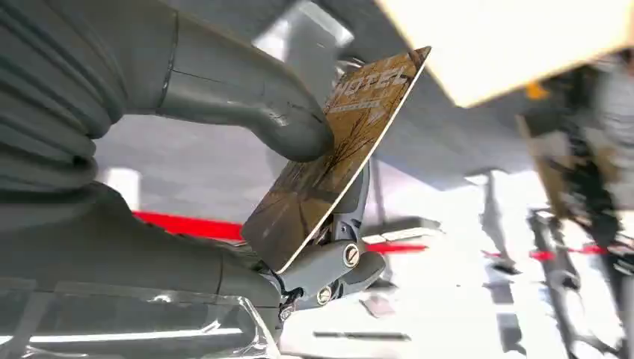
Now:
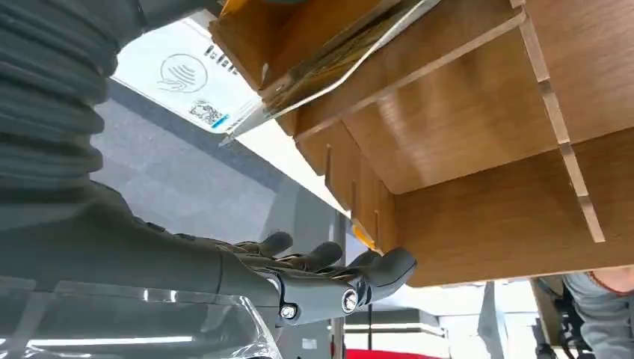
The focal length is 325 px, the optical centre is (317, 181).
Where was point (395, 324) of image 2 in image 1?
[400, 231]
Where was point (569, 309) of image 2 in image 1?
[581, 179]
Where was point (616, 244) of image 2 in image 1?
out of view
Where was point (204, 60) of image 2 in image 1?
out of view
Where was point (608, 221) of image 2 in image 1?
out of view
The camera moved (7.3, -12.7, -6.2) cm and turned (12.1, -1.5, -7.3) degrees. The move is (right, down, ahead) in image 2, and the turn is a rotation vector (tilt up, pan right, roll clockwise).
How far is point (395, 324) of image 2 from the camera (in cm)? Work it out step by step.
Match in image 1: (400, 231)
Lens distortion: small
Corrected for the turn = (400, 231) rotated by (-12.1, 1.5, 7.3) degrees = (402, 317)
Shift in x = 402 - 395 = 7 px, too small to triangulate
Depth ≈ 508.9 cm
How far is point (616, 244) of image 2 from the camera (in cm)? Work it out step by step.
Match in image 1: out of view, so can't triangulate
Depth ≈ 13.2 cm
